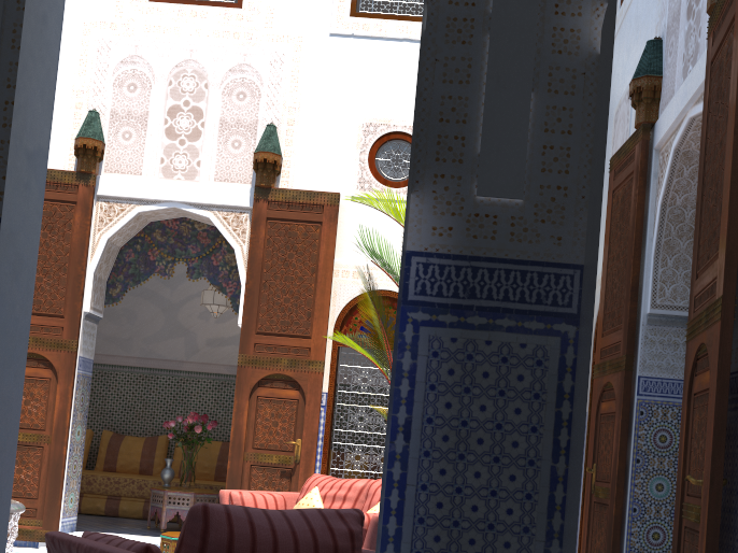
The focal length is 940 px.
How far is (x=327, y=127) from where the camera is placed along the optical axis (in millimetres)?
6600

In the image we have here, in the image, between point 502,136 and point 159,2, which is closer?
point 502,136

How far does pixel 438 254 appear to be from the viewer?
167cm

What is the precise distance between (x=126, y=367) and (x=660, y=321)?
18.5ft

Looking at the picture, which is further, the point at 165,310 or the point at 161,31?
the point at 165,310

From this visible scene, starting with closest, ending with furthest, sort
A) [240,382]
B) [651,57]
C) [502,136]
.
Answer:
1. [502,136]
2. [651,57]
3. [240,382]

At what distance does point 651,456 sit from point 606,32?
10.1ft

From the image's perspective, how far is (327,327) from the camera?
6274 millimetres

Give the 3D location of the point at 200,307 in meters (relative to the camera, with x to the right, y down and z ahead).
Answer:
(-1.55, 0.29, 8.79)

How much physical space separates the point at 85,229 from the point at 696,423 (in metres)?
4.61

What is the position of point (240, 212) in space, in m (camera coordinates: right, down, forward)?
(-0.86, -0.42, 6.52)

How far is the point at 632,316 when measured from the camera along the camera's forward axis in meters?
4.46

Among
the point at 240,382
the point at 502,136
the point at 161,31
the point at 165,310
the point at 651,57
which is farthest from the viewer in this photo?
the point at 165,310

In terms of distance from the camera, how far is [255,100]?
262 inches

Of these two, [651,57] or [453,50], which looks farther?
[651,57]

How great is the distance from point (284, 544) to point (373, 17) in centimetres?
501

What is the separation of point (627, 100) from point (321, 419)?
9.02ft

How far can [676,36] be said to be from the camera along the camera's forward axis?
4444 millimetres

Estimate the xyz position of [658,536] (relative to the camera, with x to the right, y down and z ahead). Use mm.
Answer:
(1361, 1213, 4255)

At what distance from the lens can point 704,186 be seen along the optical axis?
334cm

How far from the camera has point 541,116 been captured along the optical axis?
5.58ft

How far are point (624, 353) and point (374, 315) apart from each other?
5.34 ft

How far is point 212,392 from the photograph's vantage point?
28.3 ft
